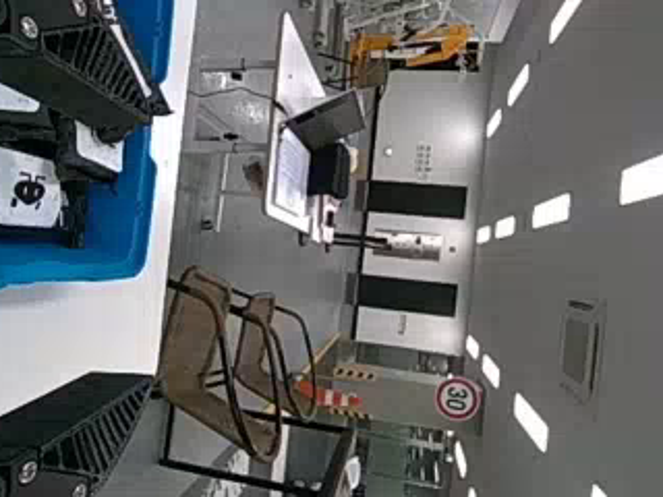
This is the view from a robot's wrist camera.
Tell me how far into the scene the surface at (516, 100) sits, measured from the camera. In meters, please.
7.759 meters or so.
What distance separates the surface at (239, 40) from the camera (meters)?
Maybe 2.759 meters.
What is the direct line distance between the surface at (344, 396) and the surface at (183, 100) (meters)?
It's about 4.663 meters.
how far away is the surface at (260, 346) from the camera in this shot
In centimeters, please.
I'd estimate 206.3 centimeters.
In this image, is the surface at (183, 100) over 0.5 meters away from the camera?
yes
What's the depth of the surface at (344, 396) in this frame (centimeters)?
491.6 centimeters or so.
